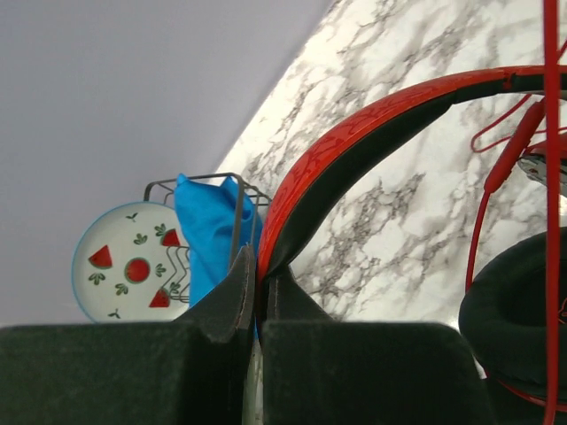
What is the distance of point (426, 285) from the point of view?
15.91 inches

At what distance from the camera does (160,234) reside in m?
0.565

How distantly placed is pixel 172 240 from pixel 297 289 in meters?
0.512

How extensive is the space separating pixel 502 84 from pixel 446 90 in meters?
0.017

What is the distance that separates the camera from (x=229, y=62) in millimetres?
557

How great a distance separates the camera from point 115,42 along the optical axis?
0.446 metres

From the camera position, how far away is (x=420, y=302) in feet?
1.324

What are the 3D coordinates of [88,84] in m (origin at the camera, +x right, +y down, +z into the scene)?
(-0.262, -0.175, 0.455)

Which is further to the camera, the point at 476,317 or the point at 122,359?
the point at 476,317

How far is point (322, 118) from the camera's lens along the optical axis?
1.804 ft

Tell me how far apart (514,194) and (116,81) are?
1.706 feet

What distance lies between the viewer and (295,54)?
617mm

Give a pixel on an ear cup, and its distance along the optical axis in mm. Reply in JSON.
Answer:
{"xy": [514, 310], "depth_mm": 167}

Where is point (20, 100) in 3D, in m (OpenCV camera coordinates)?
(-0.326, -0.143, 0.422)

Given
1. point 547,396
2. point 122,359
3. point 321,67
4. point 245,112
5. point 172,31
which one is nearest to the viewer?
point 122,359

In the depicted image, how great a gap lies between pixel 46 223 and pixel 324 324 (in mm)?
618

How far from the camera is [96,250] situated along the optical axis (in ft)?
1.638

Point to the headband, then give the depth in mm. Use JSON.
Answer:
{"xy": [354, 142], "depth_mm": 104}

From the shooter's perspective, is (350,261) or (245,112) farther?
(245,112)
